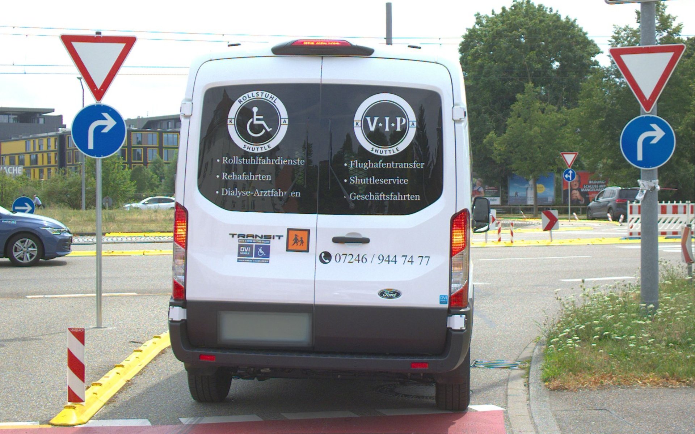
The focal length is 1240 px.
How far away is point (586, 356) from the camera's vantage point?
10288 mm

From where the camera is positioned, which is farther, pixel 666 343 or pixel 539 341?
pixel 539 341

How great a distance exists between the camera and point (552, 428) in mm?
8418

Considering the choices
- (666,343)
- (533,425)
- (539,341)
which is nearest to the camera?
(533,425)

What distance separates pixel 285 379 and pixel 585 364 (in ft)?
9.71

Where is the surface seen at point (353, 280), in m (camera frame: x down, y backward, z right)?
(0.42, -7.66, 0.05)

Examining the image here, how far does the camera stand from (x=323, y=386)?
8.68 meters

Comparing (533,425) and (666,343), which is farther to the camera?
(666,343)

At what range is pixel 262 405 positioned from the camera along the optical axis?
29.4ft

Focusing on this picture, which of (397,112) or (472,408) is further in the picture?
(472,408)

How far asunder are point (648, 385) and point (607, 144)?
67.6m

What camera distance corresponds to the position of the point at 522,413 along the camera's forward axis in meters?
8.92

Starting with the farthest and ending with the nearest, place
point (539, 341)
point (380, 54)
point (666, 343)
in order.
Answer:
point (539, 341) → point (666, 343) → point (380, 54)

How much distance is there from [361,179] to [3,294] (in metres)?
11.5

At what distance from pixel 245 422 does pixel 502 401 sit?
227 centimetres

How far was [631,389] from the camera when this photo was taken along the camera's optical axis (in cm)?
976

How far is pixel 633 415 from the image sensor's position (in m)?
8.73

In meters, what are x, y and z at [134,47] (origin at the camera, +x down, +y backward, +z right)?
(-1.79, -13.58, -2.31)

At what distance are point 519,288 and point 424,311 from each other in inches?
466

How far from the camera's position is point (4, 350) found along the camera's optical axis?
11737 mm

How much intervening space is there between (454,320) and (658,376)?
3.27 meters

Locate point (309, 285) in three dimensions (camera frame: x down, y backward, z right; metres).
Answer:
(0.45, -7.67, -0.22)

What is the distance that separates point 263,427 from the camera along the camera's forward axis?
8.15 m
